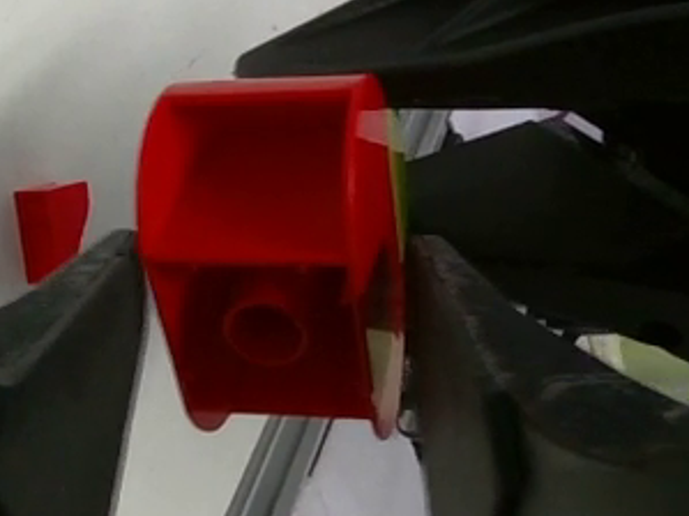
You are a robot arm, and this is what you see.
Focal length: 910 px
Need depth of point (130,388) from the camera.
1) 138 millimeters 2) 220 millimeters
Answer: 1
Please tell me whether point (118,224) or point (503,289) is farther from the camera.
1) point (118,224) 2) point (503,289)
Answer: 1
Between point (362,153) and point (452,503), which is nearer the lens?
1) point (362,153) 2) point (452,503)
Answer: 2
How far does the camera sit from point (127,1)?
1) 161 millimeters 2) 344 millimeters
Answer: 2
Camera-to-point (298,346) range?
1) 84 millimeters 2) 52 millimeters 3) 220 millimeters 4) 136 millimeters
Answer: 4
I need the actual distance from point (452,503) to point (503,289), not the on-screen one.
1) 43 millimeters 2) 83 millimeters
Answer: 2
